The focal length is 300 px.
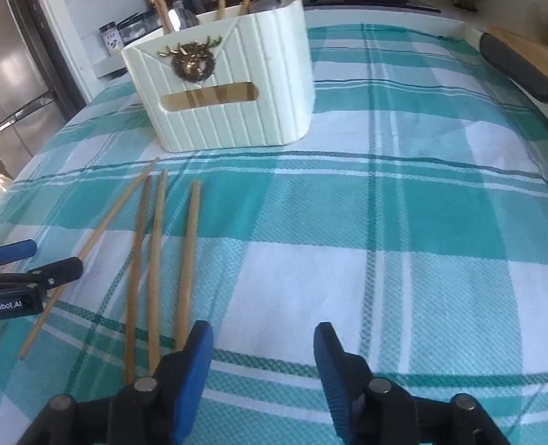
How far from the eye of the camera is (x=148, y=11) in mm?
784

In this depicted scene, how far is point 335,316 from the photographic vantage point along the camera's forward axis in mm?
151

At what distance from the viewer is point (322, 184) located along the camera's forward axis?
0.730 ft

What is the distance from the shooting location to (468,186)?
0.645 feet

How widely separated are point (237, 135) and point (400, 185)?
0.491ft

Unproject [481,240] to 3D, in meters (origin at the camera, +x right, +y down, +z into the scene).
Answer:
(0.140, 0.008, 0.163)

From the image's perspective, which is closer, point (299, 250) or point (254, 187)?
point (299, 250)

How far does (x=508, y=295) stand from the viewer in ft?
0.44

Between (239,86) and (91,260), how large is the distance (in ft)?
0.62

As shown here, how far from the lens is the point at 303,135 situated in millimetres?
268

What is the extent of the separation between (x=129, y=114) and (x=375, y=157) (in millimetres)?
387

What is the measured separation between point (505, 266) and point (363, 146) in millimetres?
153

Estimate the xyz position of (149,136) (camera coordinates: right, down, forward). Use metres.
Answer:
(-0.153, -0.110, 0.336)

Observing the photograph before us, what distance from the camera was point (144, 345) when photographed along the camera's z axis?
0.15 metres

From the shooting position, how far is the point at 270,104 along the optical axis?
0.23 m

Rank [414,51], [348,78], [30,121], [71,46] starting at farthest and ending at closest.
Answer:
[30,121], [71,46], [414,51], [348,78]

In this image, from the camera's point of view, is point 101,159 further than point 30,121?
No

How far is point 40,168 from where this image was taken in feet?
1.27

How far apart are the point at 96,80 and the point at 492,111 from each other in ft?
3.29

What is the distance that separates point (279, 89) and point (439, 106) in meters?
0.19

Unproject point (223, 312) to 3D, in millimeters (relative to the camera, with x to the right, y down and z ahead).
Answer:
(-29, 52, 164)

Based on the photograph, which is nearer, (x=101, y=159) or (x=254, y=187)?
(x=254, y=187)

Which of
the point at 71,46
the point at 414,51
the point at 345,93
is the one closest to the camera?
the point at 345,93
